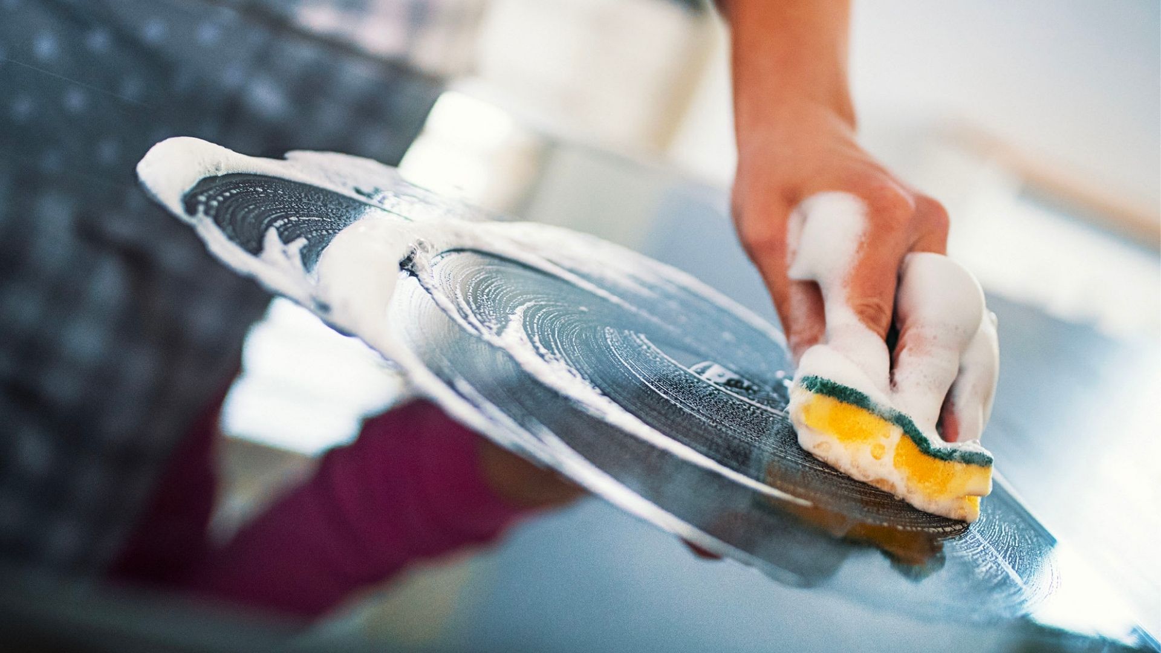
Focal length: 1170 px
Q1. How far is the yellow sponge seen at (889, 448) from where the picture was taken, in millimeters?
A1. 433 millimeters

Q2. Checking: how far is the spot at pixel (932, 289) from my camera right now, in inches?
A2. 20.4 inches

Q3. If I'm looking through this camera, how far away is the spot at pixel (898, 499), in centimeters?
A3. 43.8 centimeters

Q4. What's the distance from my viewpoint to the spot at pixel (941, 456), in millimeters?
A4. 433 millimeters

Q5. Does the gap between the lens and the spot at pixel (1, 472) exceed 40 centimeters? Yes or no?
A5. no

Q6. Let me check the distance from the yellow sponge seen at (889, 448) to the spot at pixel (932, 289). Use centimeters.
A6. 11.4 centimeters

